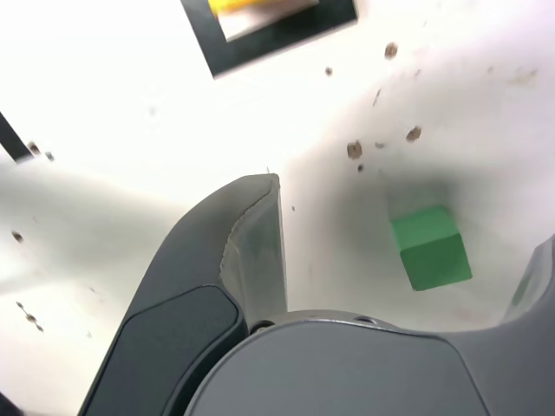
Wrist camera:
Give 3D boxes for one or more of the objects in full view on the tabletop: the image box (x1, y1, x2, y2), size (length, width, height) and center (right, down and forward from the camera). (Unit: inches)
green cube: [391, 207, 472, 291], [1.5, 1.5, 1.7], [4.2, 1.0, 9.5] in

